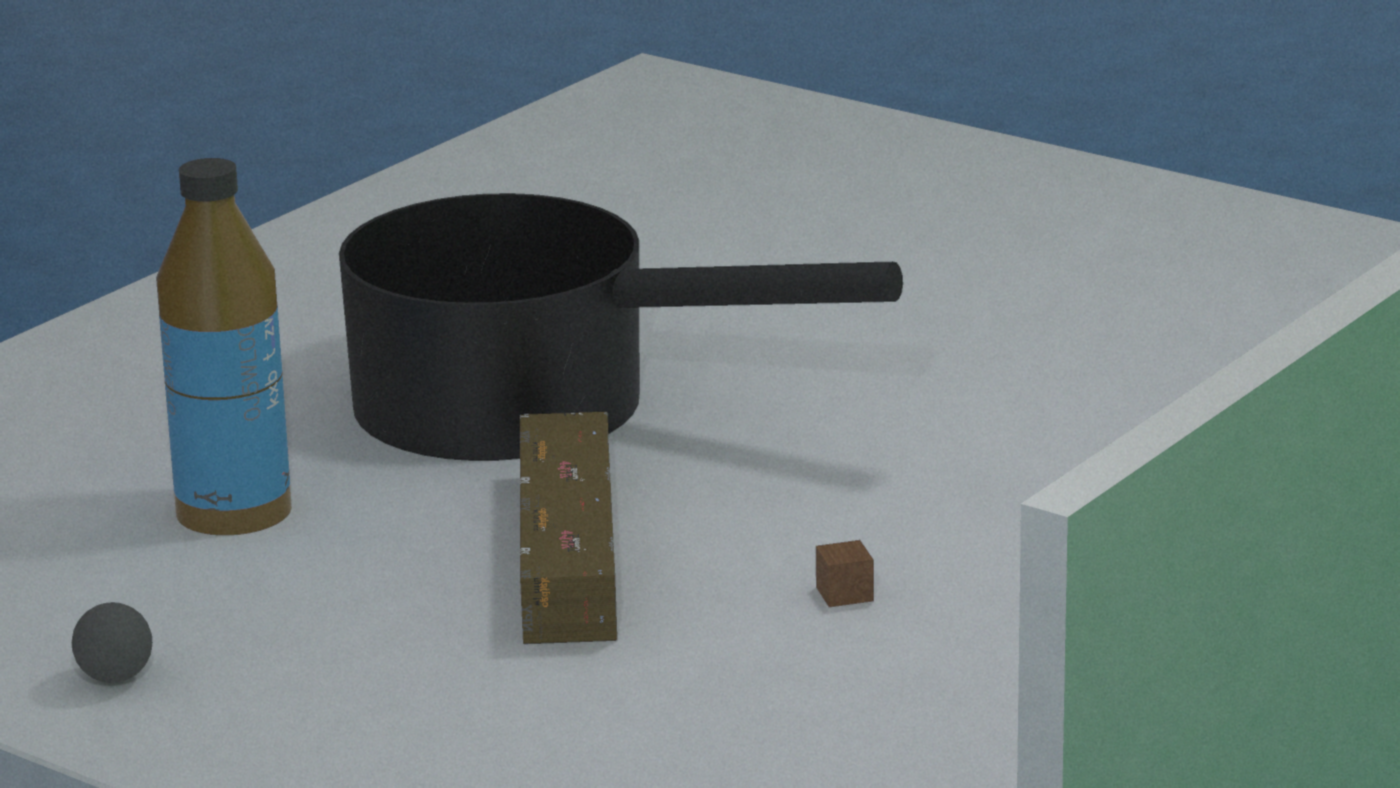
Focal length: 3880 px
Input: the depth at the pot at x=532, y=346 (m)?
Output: 2.13 m
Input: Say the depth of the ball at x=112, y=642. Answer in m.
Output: 1.90 m
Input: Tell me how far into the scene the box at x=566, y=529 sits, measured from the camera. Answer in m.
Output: 1.98 m
